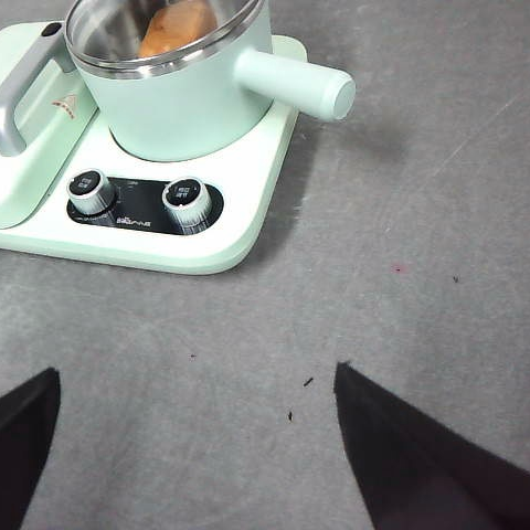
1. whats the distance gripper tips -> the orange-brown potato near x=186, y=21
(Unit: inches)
The gap is 12.5 inches.
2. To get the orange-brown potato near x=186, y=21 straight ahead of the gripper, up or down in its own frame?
You'd move up.
